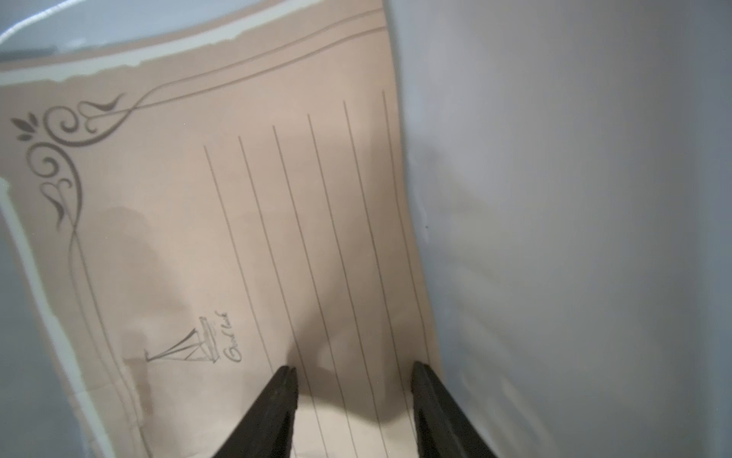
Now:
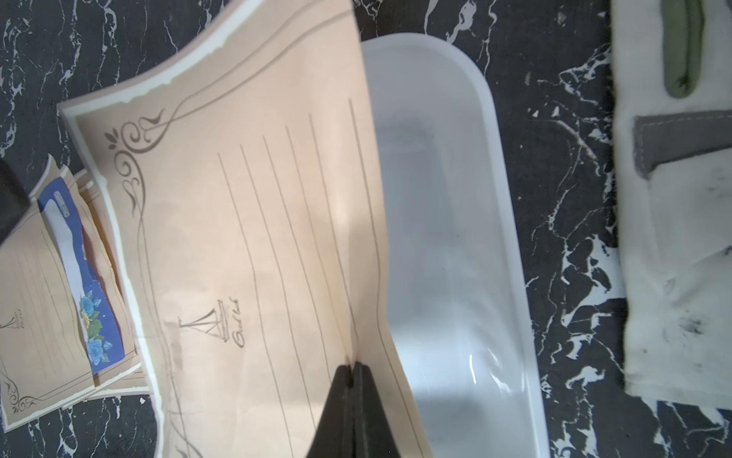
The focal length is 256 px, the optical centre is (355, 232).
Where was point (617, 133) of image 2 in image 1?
out of view
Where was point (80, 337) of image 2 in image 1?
out of view
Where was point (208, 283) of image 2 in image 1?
moved
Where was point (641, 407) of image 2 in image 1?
out of view
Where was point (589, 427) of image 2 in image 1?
out of view
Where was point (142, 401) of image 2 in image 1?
out of view
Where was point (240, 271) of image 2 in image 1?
moved
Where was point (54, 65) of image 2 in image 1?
out of view
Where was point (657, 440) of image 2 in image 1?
out of view
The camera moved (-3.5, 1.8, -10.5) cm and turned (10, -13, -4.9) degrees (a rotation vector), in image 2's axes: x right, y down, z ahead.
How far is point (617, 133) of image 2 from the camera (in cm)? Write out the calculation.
Match in image 1: out of view, so can't triangulate
Depth ~ 16.3 cm
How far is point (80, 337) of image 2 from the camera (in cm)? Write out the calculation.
Match in image 1: out of view, so can't triangulate
Depth ~ 24.1 cm
